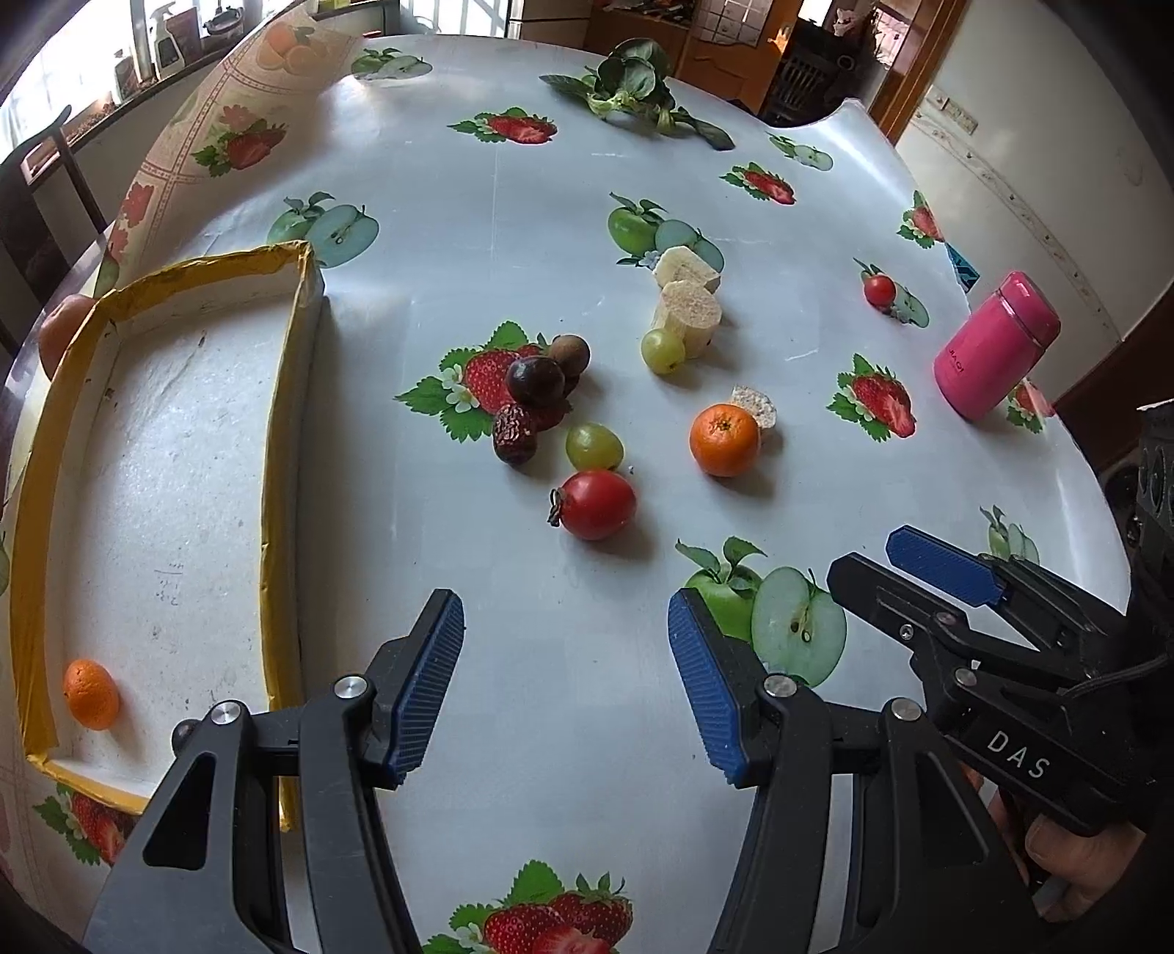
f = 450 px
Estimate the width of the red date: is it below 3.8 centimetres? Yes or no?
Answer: yes
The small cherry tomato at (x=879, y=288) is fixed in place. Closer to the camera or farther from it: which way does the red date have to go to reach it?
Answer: farther
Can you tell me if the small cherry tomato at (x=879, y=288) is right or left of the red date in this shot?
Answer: right
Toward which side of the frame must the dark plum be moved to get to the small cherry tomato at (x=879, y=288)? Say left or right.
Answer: right
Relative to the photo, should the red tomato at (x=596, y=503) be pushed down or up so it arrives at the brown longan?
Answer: up
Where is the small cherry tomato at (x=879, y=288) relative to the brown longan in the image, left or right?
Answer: right
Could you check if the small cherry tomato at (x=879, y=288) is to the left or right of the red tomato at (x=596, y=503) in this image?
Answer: right
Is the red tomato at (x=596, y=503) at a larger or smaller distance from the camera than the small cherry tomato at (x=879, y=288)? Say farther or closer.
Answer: closer
